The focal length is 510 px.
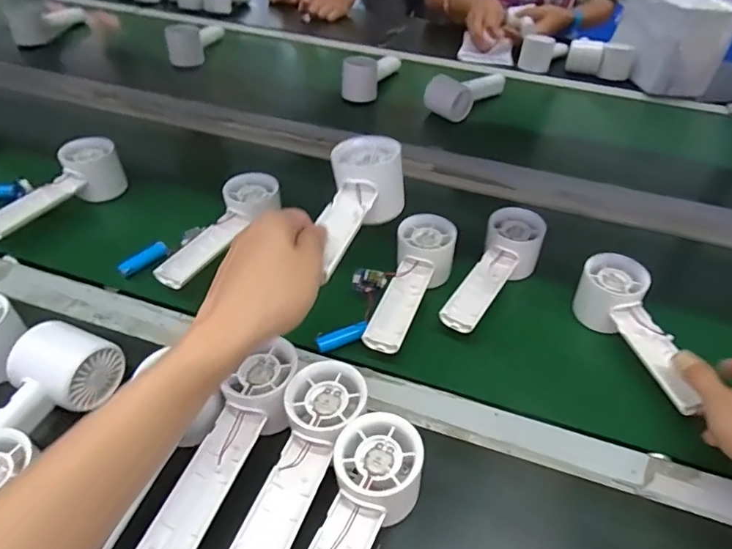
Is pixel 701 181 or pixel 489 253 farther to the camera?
pixel 701 181

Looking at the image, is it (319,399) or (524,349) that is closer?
(319,399)

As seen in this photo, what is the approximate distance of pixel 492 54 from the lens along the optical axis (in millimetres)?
999

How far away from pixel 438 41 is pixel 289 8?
382mm

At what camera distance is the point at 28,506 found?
24.1 cm

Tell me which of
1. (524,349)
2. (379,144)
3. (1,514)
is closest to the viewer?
(1,514)

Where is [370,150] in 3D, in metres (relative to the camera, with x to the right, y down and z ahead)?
(0.005, -0.105, 0.439)

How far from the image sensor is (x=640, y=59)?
913 millimetres

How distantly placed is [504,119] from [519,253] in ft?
1.554

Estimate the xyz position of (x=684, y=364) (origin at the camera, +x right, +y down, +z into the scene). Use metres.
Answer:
(0.250, 0.071, 0.382)

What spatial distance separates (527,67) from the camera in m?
0.959

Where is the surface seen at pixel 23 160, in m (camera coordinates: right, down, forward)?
(-0.473, -0.158, 0.763)

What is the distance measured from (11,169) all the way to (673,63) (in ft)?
3.393

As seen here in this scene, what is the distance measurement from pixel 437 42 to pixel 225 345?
1.246 m

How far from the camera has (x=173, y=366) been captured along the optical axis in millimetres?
274

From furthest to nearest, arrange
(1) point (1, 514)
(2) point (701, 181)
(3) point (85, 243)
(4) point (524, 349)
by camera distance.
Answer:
(2) point (701, 181), (3) point (85, 243), (4) point (524, 349), (1) point (1, 514)

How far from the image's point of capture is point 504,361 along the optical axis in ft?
1.685

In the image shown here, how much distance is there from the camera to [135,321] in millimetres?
503

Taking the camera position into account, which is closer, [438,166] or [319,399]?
[319,399]

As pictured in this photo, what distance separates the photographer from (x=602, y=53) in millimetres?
903

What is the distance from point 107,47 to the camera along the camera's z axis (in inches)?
60.11

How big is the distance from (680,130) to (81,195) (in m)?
0.938

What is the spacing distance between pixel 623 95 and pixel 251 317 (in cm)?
82.8
